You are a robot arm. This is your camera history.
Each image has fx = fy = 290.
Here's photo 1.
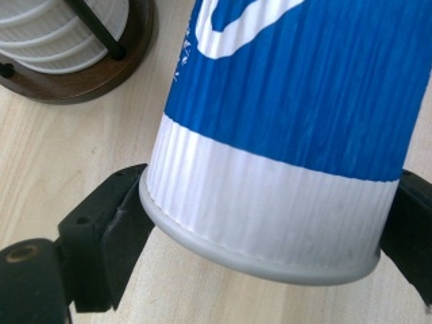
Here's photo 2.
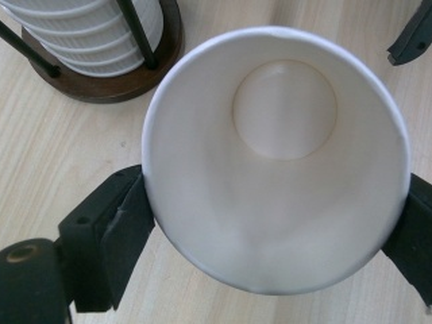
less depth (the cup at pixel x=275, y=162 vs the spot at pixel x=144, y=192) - the spot at pixel x=144, y=192
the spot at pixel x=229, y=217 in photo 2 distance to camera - 0.106m
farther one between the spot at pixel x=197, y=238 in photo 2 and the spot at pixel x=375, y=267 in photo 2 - the spot at pixel x=375, y=267 in photo 2
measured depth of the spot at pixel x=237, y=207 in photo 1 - 0.058m
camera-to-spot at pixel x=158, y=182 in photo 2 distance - 0.091m
